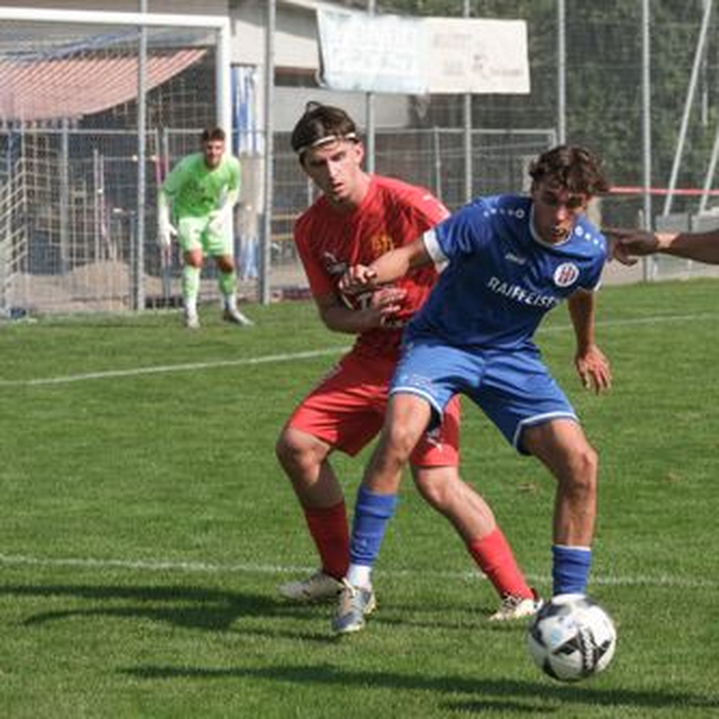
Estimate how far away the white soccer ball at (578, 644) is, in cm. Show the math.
Endpoints: (528, 638), (617, 638)
Real size ≈ 27.9 cm
Size in pixels = 617 − 528 = 89 px
Focal length ≈ 4360 px
Depth = focal length × real size / size in pixels = 4360 × 27.9 / 89 = 1366.8 cm
